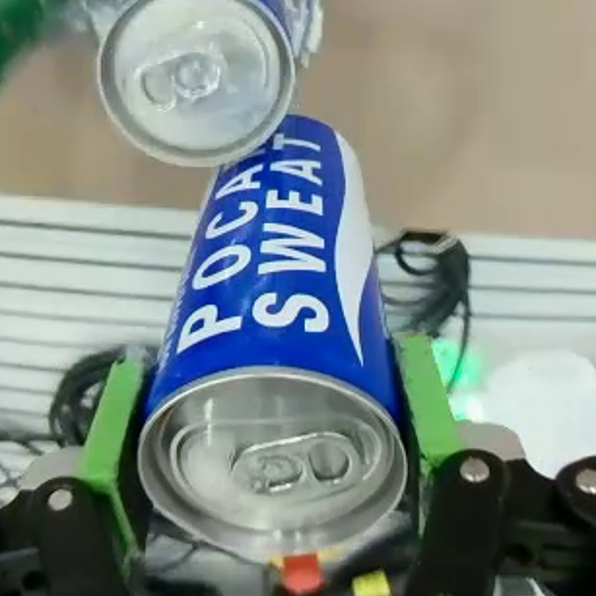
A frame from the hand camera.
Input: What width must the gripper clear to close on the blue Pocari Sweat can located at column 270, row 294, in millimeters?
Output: About 44 mm.
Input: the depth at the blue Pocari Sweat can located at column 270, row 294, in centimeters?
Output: About 12.9 cm.
